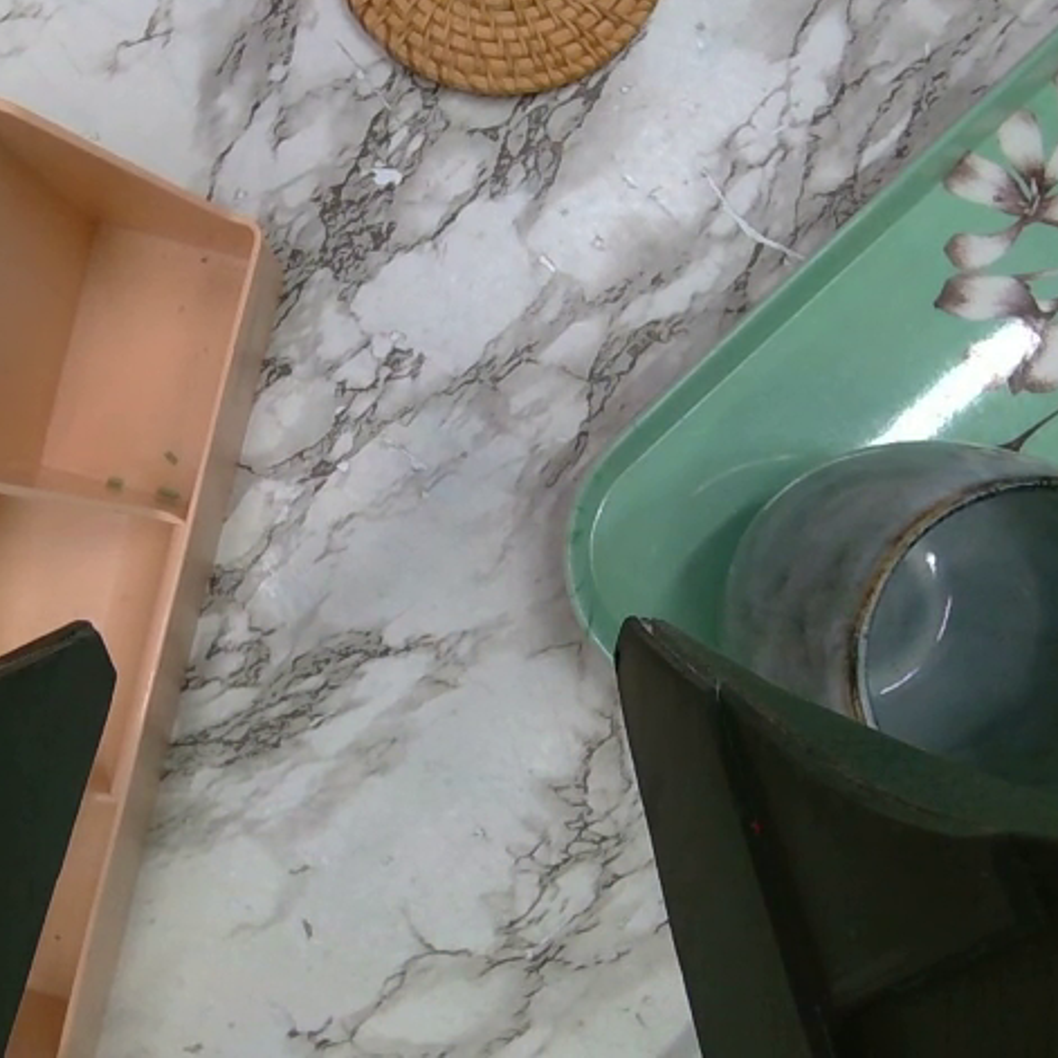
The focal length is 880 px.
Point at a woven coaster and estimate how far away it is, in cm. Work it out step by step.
Location: (497, 37)
Endpoints: (374, 37), (632, 37)
Size in pixels = 632 − 374 = 258 px
Physical size ≈ 7.9 cm
Depth = focal length × physical size ÷ size in pixels = 880 × 7.9 ÷ 258 = 26.9 cm
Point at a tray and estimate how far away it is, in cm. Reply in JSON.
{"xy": [951, 317], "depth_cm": 27.0}
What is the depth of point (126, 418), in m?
0.278
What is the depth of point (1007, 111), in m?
0.266
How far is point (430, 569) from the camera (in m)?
0.280
